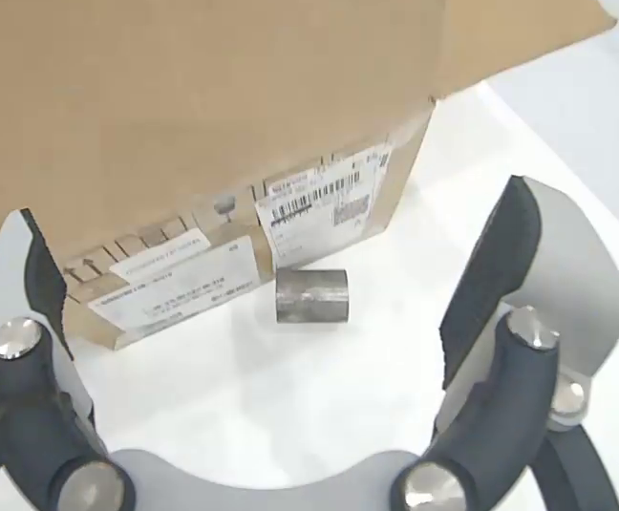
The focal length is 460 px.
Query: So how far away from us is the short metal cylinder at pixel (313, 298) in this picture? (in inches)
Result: around 13 in
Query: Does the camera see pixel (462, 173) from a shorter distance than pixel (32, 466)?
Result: no
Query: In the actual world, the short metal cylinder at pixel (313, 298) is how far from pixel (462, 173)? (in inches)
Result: around 7 in
